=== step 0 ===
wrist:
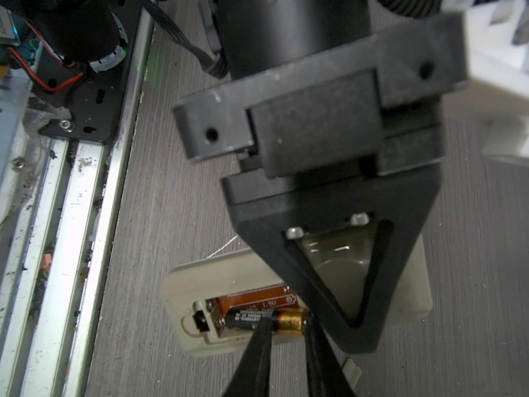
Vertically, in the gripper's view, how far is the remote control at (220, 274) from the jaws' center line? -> Up 0.8 cm
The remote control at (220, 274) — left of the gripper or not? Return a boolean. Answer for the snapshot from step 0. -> True
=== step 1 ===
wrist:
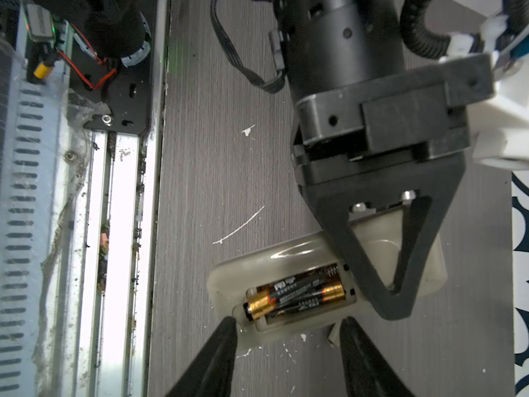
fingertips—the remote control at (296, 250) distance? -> Around 3.6 cm
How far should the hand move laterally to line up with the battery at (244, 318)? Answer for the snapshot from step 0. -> Left 2.1 cm
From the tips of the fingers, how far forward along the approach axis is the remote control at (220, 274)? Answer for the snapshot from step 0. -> Around 2.1 cm
